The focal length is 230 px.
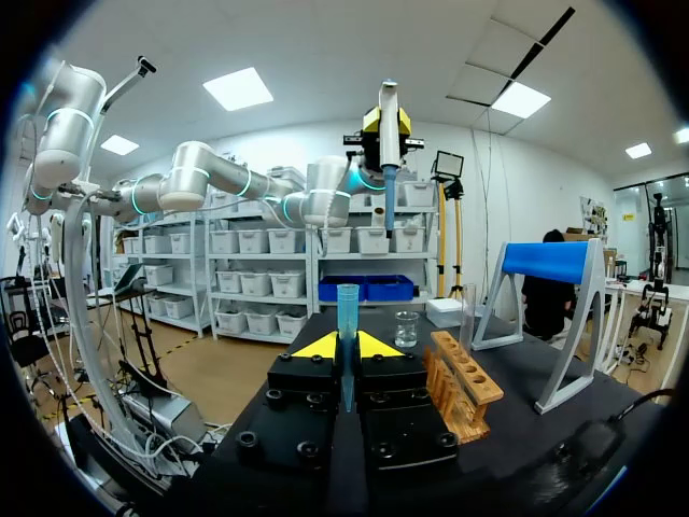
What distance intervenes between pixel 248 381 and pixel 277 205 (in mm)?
1441

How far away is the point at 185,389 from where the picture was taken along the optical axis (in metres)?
1.12

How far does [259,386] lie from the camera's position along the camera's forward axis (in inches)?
54.81

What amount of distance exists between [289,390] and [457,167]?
210.4cm

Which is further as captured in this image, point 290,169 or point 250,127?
point 250,127

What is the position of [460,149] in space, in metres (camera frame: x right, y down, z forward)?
(1.432, -1.313, 2.466)

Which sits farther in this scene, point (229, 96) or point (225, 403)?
point (229, 96)

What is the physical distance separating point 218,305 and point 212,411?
151.4 cm

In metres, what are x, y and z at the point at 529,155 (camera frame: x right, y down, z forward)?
(2.725, -1.445, 2.398)

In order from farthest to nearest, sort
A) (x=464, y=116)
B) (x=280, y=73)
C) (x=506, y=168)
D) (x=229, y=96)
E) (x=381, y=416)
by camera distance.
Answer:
(x=506, y=168) > (x=464, y=116) > (x=229, y=96) > (x=280, y=73) > (x=381, y=416)

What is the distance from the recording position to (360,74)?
5.512 feet

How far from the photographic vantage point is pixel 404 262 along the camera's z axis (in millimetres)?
2523

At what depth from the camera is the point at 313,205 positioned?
540 millimetres

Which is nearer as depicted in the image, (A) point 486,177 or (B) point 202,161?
(B) point 202,161

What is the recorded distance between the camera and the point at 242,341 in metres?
2.14

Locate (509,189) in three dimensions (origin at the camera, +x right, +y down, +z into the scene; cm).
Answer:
(217.7, -84.1, 243.4)

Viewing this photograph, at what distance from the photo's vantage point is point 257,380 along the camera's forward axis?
4.783 ft

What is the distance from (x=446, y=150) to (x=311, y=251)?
2063mm

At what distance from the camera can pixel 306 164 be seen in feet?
8.44

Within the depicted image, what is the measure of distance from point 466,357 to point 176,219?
3.00 metres

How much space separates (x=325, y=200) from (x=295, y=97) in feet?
7.29

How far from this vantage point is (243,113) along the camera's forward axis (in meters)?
2.18

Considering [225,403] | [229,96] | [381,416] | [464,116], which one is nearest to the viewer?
[381,416]
